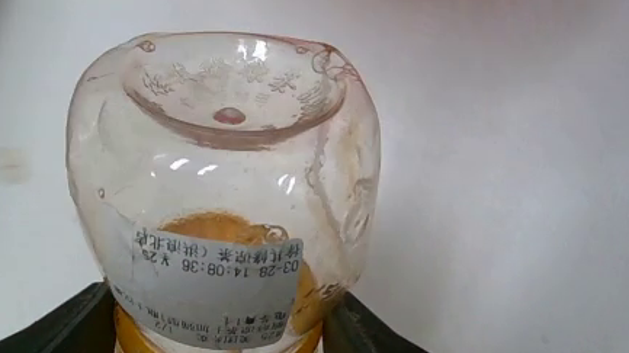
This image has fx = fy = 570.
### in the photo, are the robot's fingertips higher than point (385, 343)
Yes.

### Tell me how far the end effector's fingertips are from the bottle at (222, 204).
47 millimeters.

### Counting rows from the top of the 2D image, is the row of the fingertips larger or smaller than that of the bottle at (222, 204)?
Larger.

